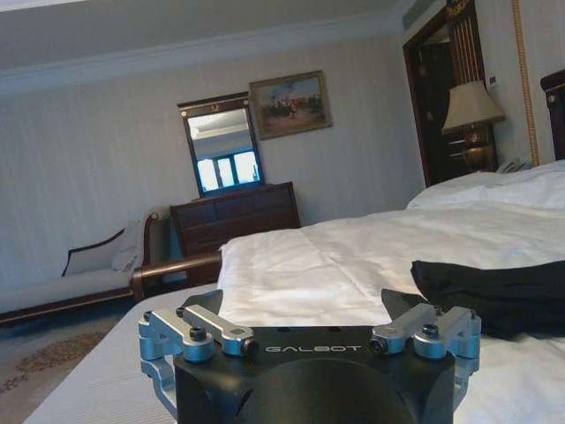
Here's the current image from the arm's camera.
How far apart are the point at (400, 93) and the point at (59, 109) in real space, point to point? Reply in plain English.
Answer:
My estimate is 3.58 m.
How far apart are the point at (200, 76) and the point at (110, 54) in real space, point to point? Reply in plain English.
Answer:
My estimate is 0.89 m.
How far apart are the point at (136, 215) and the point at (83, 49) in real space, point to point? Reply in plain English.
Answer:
My estimate is 1.63 m.
